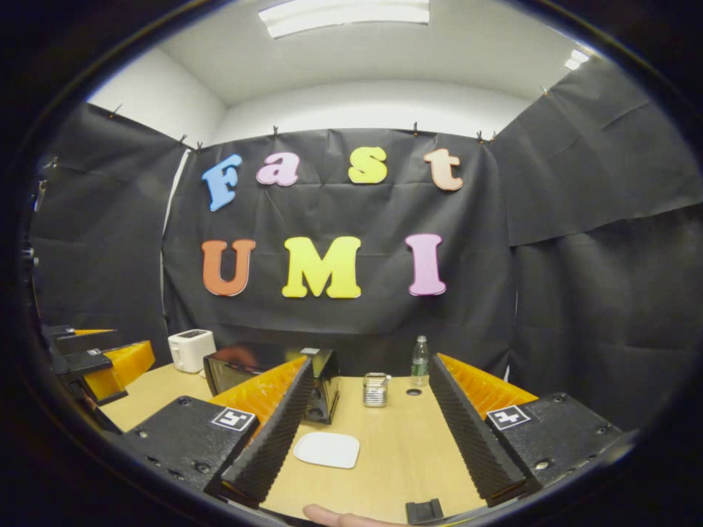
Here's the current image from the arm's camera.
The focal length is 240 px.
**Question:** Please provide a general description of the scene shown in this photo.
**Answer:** A wide-angle view shows a light wooden tabletop with several items on it, including a white appliance, a dark boxy appliance, a clear bottle with a green label and a white flat object. Black fabric hangs around the table, and colorful letters on it spell "Fast UMI". Black and orange gripper fingers with square markers extend into the view from both sides, and part of a human hand is visible at the bottom edge.

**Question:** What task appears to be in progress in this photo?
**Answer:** The gripper is open above a tabletop of household items, but the photo does not make clear which specific task is being performed.

**Question:** How far is the spot at pixel (474,282) from the bottle near (419,362) (meters)? Format: JSON
**Answer:** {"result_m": 0.512}

**Question:** The bottle near (419,362) is less than 2 m from camera, true? Format: JSON
**Answer:** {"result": true}

